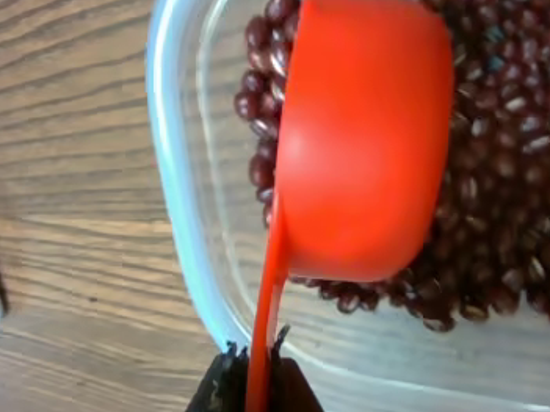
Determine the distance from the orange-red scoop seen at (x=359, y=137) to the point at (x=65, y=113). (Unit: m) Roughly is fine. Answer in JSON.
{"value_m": 0.17}
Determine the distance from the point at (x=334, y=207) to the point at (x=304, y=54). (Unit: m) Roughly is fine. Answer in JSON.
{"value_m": 0.03}
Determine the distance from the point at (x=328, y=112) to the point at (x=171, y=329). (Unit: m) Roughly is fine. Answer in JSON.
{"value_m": 0.17}
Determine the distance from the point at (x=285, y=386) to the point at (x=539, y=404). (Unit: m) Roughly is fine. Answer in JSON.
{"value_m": 0.13}
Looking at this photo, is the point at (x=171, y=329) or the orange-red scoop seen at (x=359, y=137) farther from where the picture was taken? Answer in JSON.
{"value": "point at (x=171, y=329)"}
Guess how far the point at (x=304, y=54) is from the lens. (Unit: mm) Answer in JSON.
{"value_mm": 88}
